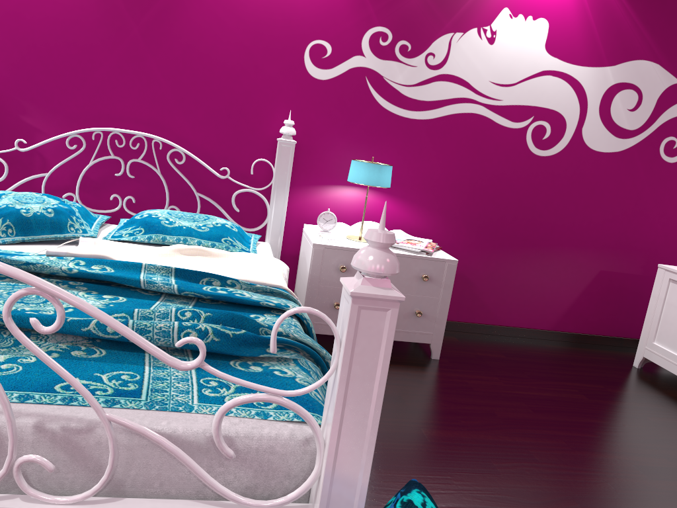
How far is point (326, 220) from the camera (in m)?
3.07
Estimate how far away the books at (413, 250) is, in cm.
309.0
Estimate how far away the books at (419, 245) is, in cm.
308.7
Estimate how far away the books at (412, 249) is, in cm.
308.7
